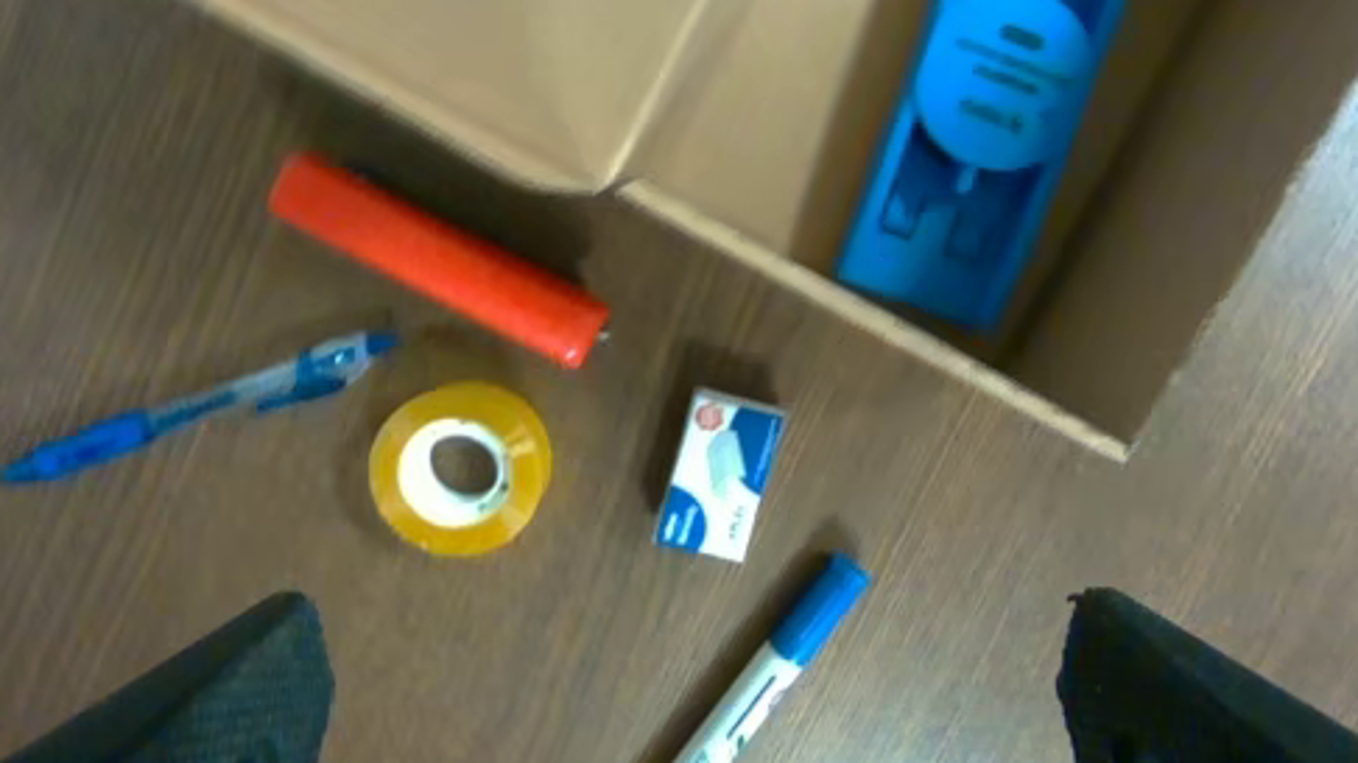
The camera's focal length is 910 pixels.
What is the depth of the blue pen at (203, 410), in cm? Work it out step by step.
Real size ~ 14.1 cm
Opposite edges: (2, 480), (395, 344)
Size in the image = sqrt((395 - 2)**2 + (480 - 344)**2) = 416 px
Depth = focal length * real size / size in the image = 910 * 14.1 / 416 = 30.8 cm
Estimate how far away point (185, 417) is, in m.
0.300
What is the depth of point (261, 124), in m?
0.294
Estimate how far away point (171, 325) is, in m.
0.302
